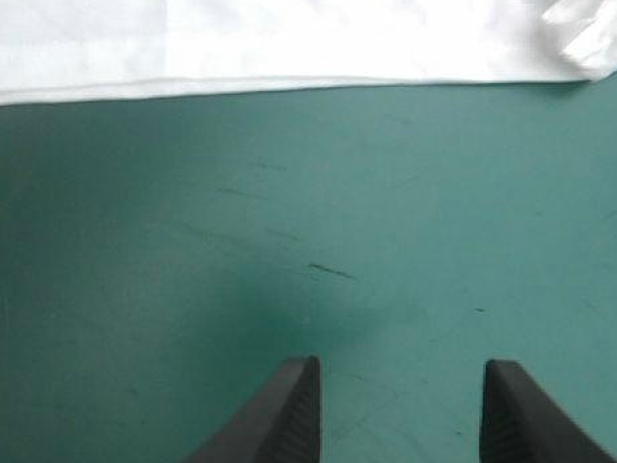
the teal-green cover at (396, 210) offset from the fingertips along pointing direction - 0.193 metres
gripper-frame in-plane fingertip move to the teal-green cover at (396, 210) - 0.001 metres to the left; 0.028 metres down
